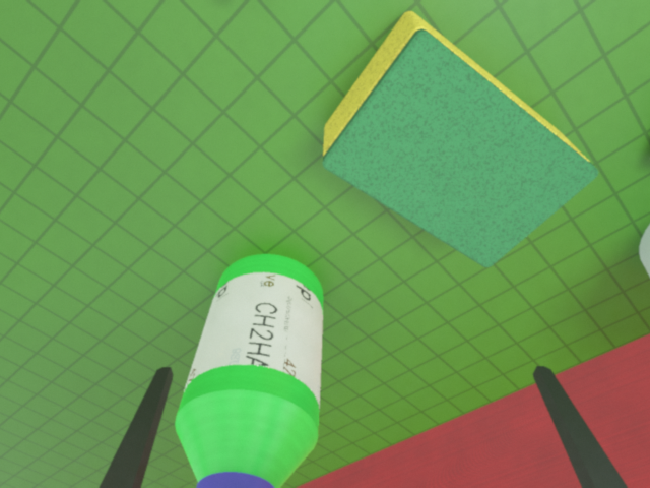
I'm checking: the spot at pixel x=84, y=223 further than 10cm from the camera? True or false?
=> True
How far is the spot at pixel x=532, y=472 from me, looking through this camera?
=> Roughly 57.3cm
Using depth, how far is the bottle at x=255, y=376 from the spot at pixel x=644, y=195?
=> Roughly 19.4cm
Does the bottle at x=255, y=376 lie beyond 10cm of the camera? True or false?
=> True
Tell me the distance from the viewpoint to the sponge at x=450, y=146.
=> Roughly 15.8cm
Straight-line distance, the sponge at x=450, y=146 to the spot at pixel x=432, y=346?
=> Roughly 15.3cm
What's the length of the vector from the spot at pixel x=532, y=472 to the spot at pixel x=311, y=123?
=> Roughly 57.8cm
